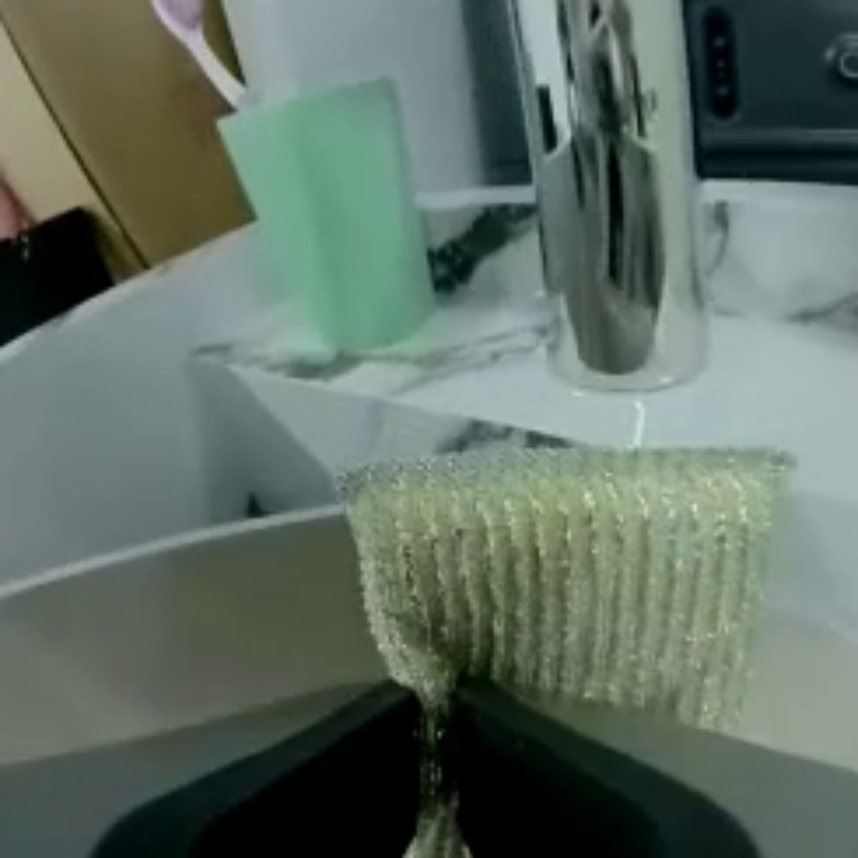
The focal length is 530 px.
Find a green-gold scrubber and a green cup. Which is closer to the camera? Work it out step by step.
Green-gold scrubber: pixel (569, 576), depth ≈ 10.6 cm
Green cup: pixel (327, 176), depth ≈ 17.0 cm
Depths: 10.6 < 17.0
Closer: green-gold scrubber
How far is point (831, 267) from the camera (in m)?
0.142
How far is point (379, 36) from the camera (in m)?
0.582
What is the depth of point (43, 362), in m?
0.191
